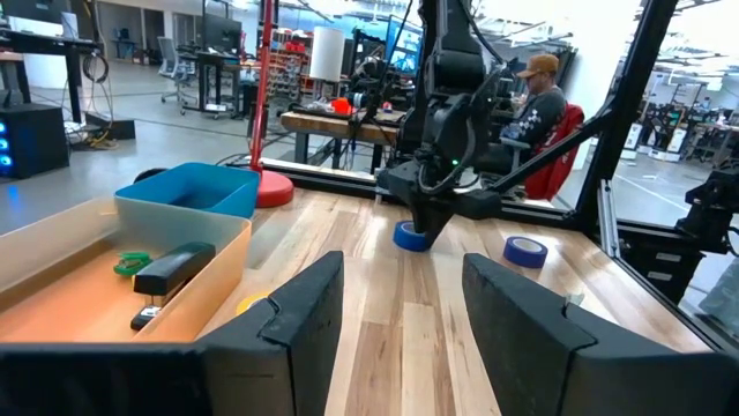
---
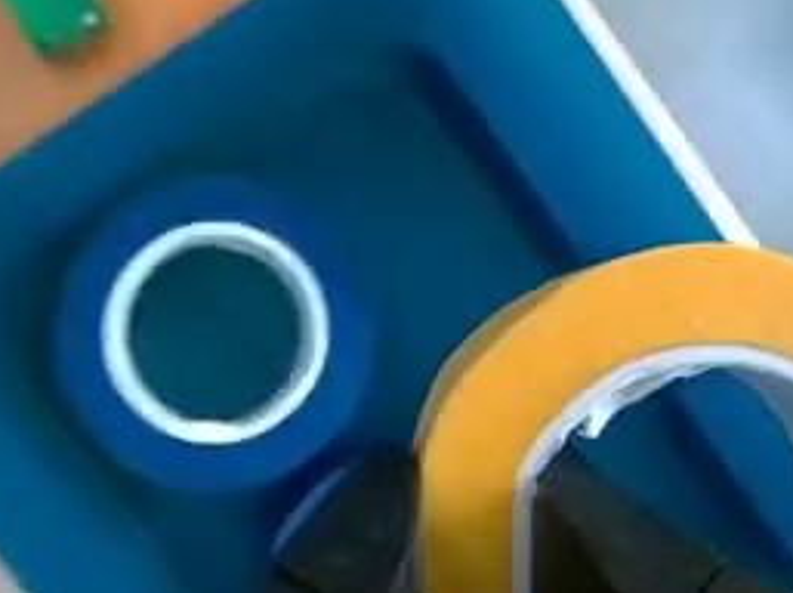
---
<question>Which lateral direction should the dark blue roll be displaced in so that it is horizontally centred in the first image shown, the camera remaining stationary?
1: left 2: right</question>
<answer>1</answer>
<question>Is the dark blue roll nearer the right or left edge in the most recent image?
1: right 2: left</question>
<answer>2</answer>
